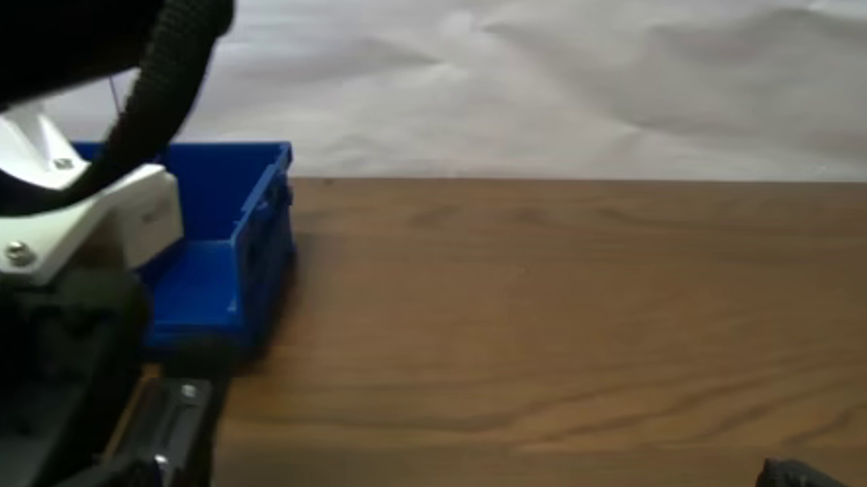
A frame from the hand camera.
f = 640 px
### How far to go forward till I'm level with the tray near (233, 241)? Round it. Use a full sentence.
In the gripper's forward direction, the gap from the tips to the tray near (233, 241) measures 9 inches.

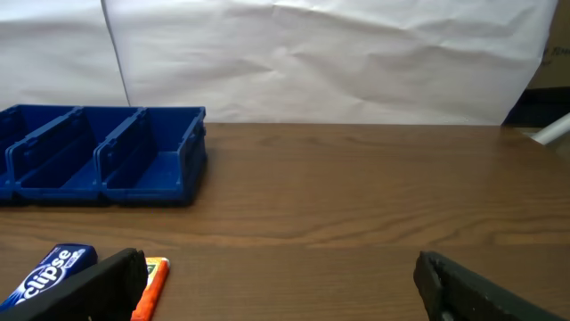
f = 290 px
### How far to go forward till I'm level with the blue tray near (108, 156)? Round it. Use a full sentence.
In the gripper's forward direction, the gap from the tips to the blue tray near (108, 156) measures 9 inches.

